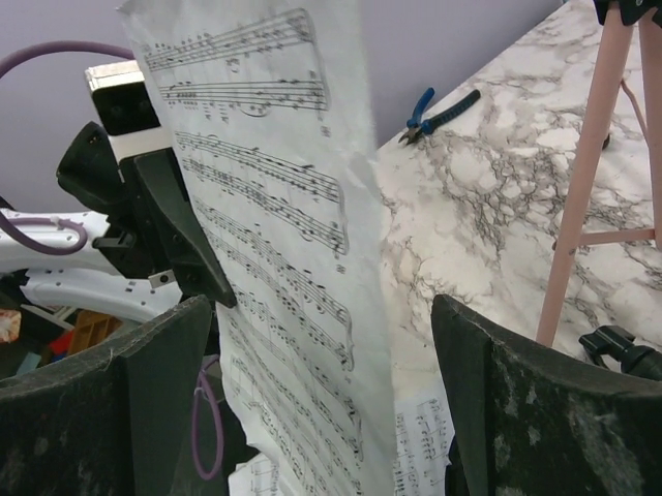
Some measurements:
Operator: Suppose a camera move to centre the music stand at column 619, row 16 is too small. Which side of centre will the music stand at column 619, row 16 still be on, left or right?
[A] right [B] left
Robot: [A]
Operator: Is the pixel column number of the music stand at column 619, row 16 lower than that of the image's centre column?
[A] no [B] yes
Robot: [A]
